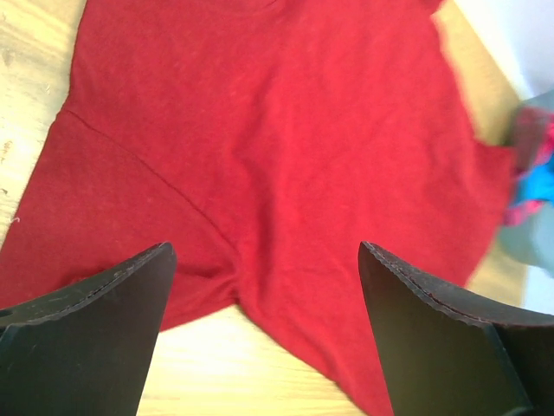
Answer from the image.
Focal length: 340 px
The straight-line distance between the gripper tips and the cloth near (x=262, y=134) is 7.9in.
